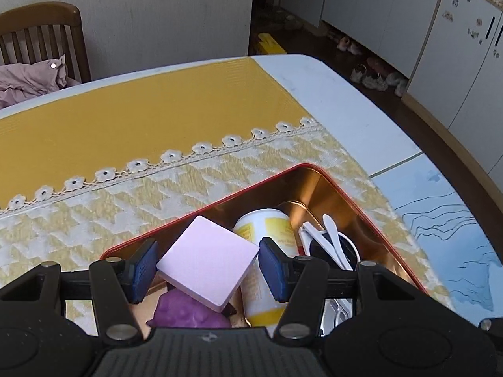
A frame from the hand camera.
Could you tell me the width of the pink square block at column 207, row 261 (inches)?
1.6 in.
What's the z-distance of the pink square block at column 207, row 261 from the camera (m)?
0.147 m.
